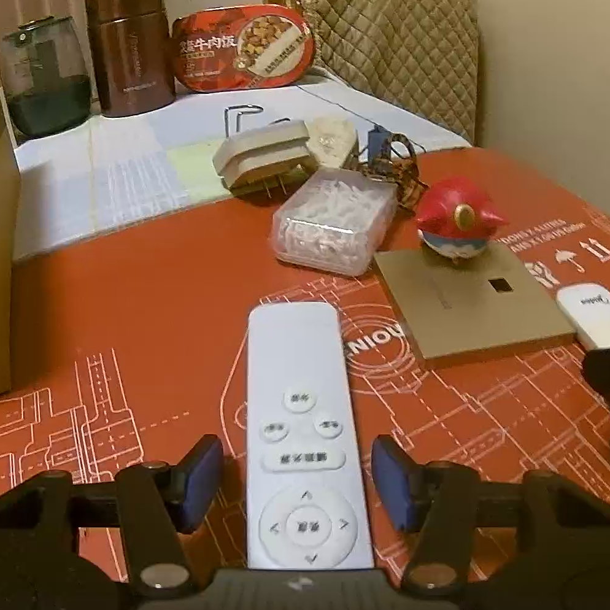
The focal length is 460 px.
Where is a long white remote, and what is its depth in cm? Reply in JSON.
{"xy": [306, 499], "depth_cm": 13.8}
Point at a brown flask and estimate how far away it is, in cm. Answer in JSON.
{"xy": [126, 14], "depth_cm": 45.3}
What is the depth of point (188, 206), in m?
0.332
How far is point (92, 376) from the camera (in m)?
0.206
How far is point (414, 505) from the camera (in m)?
0.099
